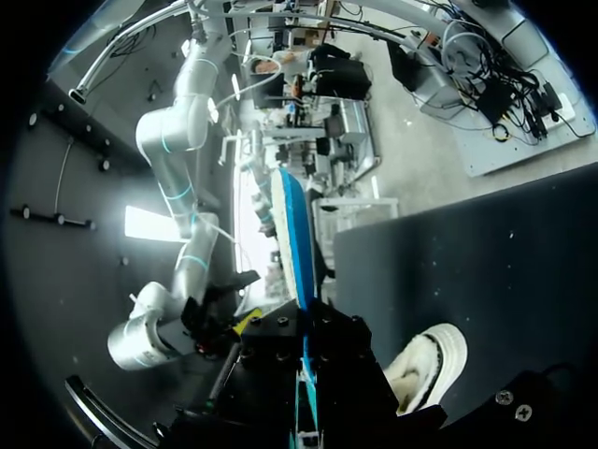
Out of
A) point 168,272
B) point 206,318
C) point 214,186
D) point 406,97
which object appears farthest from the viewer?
point 214,186

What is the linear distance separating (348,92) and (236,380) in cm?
226.3

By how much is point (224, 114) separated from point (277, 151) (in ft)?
7.865

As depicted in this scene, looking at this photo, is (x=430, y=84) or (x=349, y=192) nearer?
(x=430, y=84)

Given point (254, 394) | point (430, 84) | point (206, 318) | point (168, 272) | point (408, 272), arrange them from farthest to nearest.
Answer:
point (168, 272)
point (430, 84)
point (408, 272)
point (206, 318)
point (254, 394)

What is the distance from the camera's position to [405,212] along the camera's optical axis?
1390 mm

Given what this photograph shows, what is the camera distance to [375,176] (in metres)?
1.815

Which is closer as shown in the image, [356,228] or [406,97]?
[356,228]

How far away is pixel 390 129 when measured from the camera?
1.413m

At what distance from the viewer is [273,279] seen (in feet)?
17.368

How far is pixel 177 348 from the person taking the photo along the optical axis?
0.700ft

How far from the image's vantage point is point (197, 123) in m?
0.363

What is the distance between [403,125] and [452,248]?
1.439 m

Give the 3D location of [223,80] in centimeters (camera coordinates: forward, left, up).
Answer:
(391.5, 224.3, 413.1)

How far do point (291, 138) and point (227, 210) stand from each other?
11.194ft

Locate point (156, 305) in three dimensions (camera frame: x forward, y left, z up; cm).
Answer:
(29.8, 30.5, -15.2)

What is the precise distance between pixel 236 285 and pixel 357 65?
7.746 ft

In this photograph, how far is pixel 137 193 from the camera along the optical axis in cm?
195.7

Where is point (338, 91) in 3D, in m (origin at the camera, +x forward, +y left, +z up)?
(1.666, -0.349, 1.460)

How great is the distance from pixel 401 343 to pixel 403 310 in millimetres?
69

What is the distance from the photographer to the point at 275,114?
423.3 centimetres

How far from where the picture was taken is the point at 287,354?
7.3cm

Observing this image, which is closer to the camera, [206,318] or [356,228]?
[206,318]
